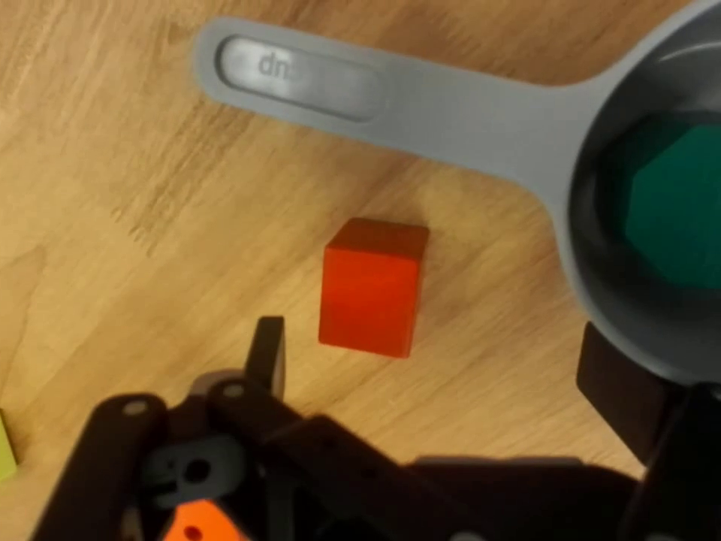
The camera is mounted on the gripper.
Copying the photo's arrangement of the green block near x=701, y=181 and the orange-red block near x=376, y=249 onto a shelf, which side would the orange-red block near x=376, y=249 occupy, left or right?
=> Left.
Sweeping your eyes across this photo in one direction, from which side, left or right, should you start so that the green block near x=701, y=181 is seen before the orange-red block near x=376, y=249?
=> Right.
